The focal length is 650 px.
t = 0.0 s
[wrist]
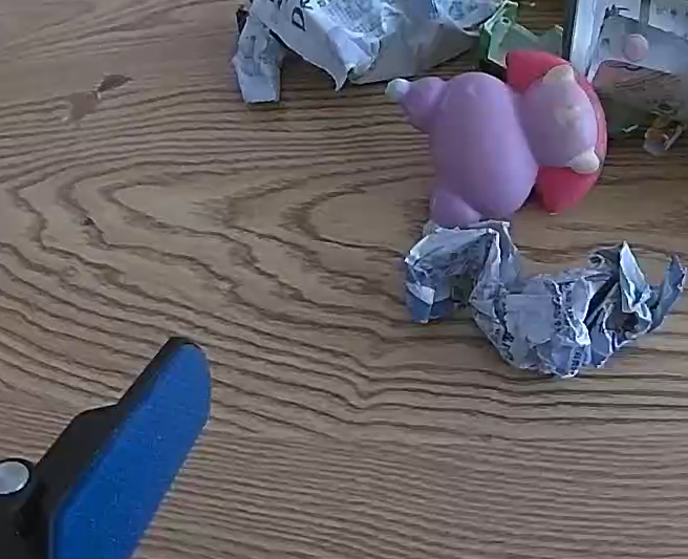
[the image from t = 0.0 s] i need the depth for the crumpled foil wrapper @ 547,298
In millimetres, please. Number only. 187
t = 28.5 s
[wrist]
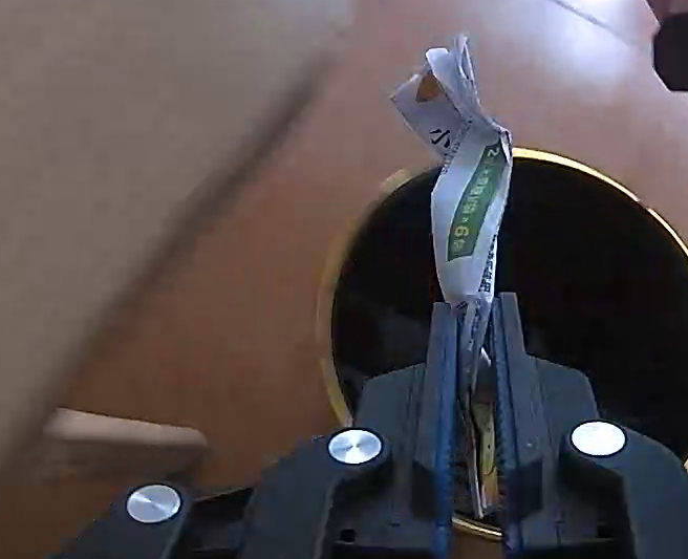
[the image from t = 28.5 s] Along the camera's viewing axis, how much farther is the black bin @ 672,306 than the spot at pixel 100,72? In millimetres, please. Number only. 224
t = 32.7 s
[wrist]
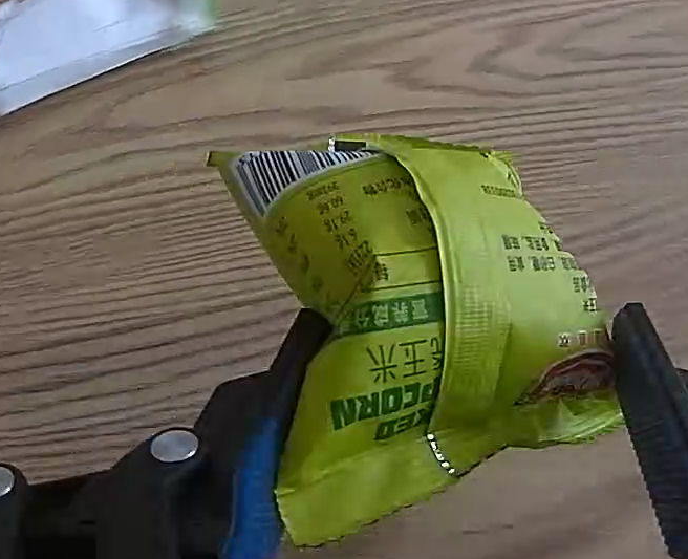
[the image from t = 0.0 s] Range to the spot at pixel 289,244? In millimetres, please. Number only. 254
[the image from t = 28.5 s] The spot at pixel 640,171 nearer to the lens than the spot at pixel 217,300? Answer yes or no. No
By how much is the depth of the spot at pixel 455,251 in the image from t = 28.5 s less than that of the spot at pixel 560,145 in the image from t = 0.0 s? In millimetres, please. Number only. 93
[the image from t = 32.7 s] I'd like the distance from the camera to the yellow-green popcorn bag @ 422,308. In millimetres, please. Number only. 94
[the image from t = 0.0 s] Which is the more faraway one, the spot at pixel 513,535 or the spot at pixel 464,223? spot at pixel 464,223
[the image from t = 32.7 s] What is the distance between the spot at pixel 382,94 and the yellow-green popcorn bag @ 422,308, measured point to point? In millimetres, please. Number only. 184
